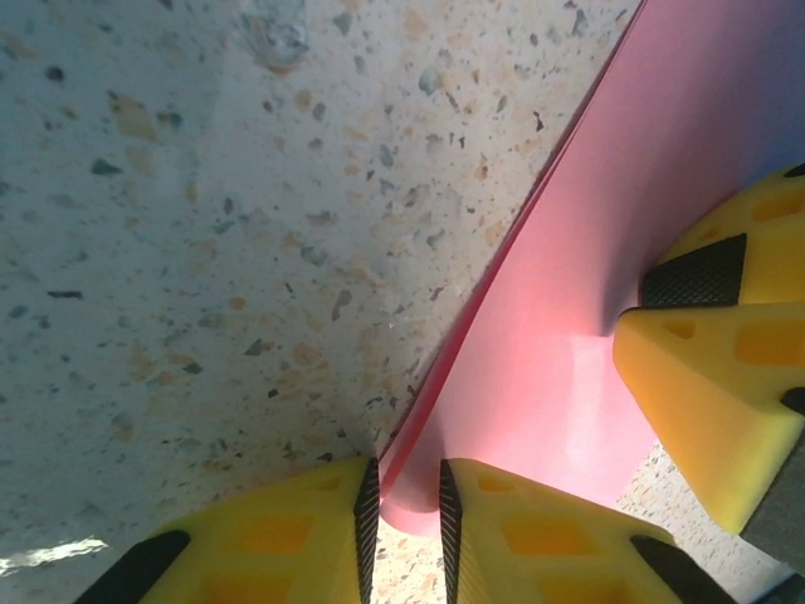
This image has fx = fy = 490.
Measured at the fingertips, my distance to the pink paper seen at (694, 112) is 3.6 in.
